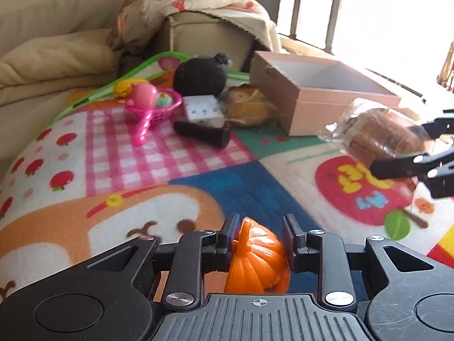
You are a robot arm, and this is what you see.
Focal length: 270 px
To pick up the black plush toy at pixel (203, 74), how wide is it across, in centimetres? 8.3cm
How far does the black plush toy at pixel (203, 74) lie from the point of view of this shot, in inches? 15.7in
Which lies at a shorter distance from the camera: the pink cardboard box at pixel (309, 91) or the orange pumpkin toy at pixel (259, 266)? The orange pumpkin toy
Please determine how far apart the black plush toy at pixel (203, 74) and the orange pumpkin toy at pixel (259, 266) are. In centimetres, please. 35.1cm
